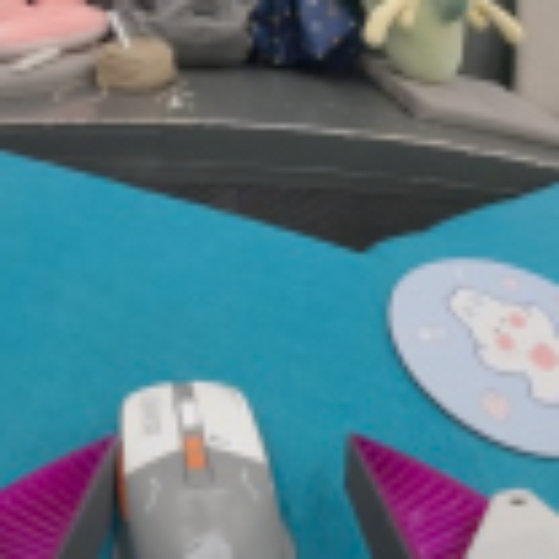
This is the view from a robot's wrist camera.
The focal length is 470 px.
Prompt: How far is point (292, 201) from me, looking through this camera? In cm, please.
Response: 72 centimetres.

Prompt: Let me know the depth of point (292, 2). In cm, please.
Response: 92 centimetres.

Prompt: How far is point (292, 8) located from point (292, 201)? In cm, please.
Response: 53 centimetres.

